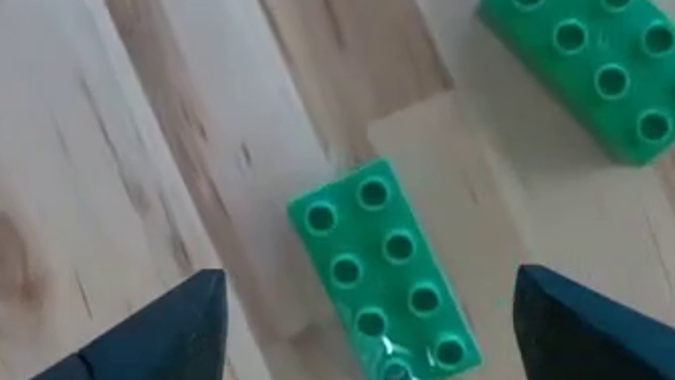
Pixel column 372, row 118 sits 20.1 cm from the camera.
For pixel column 95, row 257 versus pixel column 651, row 158, the deeper object is pixel column 95, row 257.
The depth of pixel column 623, row 223 is 19.9 cm.
Seen from the camera, pixel column 356, row 320 lies at a depth of 18.1 cm.
